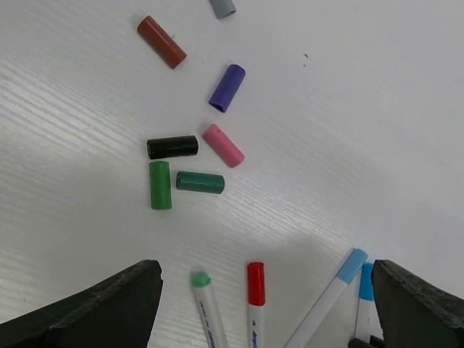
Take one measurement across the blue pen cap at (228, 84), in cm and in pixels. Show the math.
Real size ≈ 3.2 cm
Opposite edges: (216, 108), (239, 66)
Size in pixels = √((239 - 216)² + (108 - 66)²) = 48 px
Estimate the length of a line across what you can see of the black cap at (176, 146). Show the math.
Real size ≈ 3.0 cm
Opposite edges: (147, 150), (196, 145)
Size in pixels = √((196 - 147)² + (150 - 145)²) = 49 px
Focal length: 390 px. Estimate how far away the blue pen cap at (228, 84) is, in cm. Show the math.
Depth = focal length × real size / size in pixels = 390 × 3.2 / 48 = 26.0 cm
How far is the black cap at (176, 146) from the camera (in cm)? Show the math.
Depth = focal length × real size / size in pixels = 390 × 3.0 / 49 = 23.9 cm
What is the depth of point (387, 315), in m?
0.132
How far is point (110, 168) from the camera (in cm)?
23.6
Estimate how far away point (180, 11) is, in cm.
24.1
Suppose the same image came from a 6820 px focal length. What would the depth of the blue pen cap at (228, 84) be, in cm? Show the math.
Depth = focal length × real size / size in pixels = 6820 × 3.2 / 48 = 454.7 cm
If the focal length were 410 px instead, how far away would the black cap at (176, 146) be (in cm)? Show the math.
Depth = focal length × real size / size in pixels = 410 × 3.0 / 49 = 25.1 cm
